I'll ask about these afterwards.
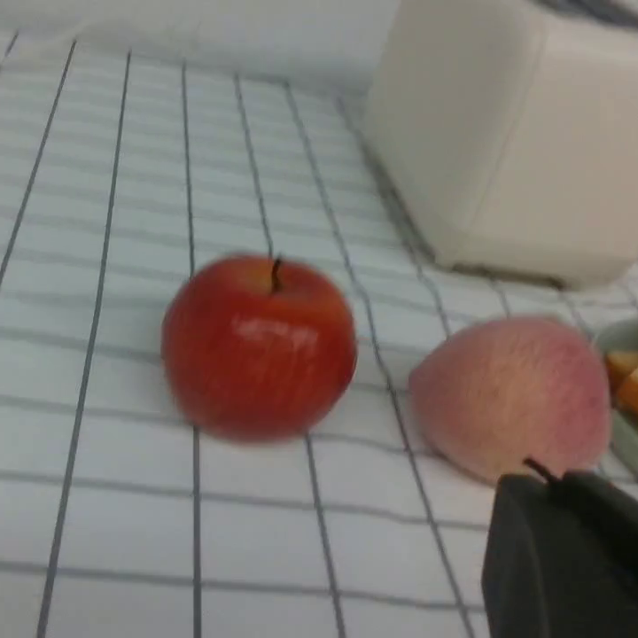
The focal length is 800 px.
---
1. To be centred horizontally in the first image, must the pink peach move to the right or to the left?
left
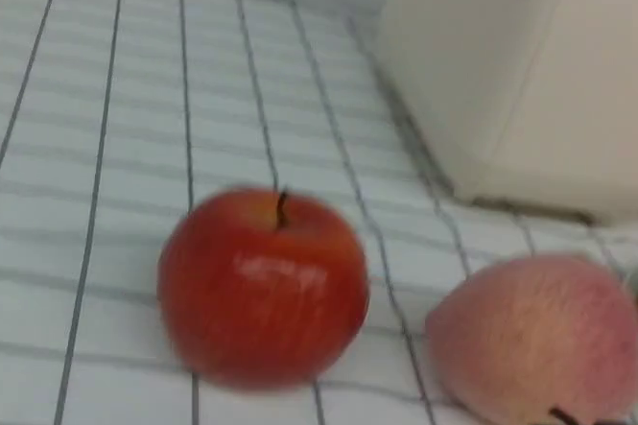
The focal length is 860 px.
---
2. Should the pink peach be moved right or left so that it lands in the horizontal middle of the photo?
left
